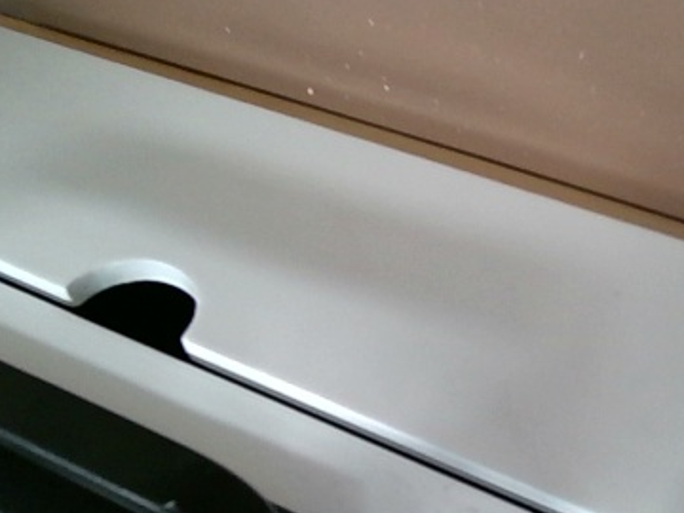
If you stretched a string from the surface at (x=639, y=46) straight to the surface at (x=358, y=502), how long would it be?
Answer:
Roughly 14.1 centimetres.
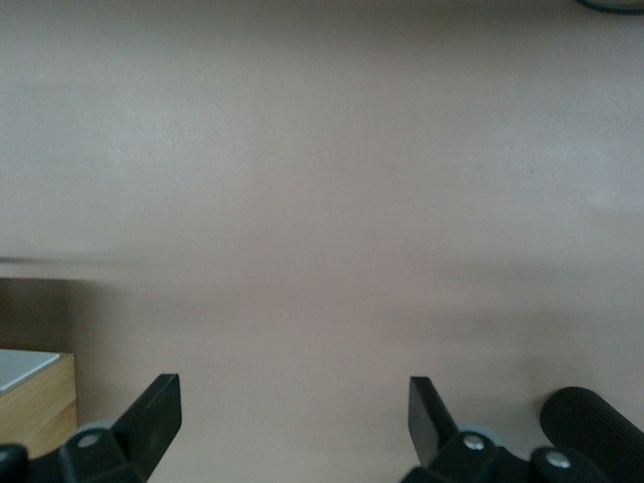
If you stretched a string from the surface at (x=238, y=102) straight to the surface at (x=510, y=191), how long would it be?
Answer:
Roughly 39.2 centimetres.
